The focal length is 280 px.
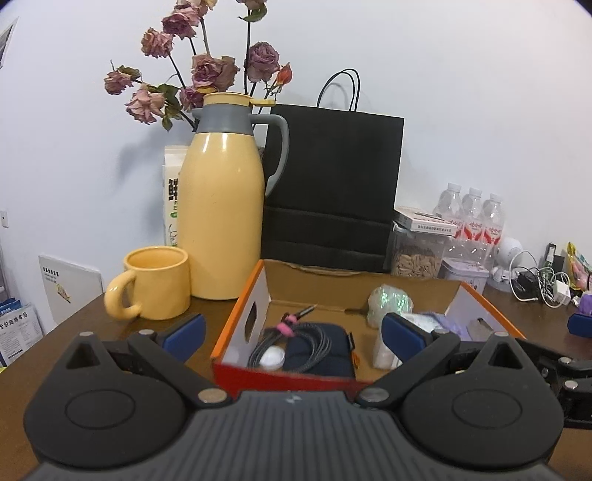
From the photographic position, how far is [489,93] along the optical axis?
0.481 metres

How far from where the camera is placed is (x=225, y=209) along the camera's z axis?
379 millimetres

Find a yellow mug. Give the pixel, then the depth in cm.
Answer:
[155, 289], 32.2 cm

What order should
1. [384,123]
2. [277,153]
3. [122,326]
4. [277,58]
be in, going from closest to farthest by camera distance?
[122,326] < [277,58] < [384,123] < [277,153]

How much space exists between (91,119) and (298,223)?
723 mm

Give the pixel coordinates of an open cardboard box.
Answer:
[241,318]

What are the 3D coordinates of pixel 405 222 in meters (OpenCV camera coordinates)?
(0.201, -0.044, 0.470)

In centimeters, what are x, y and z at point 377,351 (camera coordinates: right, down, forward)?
(9.2, 11.6, 28.2)

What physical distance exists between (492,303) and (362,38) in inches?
26.06

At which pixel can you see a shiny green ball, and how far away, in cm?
(389, 302), 34.8 cm

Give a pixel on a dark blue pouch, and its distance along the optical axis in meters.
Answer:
(322, 355), 0.240 meters

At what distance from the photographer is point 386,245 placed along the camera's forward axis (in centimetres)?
50.7

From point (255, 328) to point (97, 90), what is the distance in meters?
0.847

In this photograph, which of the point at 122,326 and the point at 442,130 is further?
the point at 442,130

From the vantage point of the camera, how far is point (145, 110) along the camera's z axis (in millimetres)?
374

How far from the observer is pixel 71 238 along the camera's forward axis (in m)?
0.733

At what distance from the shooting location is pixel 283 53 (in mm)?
522

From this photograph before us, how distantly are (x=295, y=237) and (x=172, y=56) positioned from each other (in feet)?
1.858

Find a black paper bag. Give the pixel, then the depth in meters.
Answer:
(333, 185), 0.498 meters

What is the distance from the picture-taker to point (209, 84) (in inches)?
14.70

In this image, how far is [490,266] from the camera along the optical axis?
0.567 meters

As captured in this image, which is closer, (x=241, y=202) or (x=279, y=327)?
(x=279, y=327)

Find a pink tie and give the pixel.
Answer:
(283, 329)
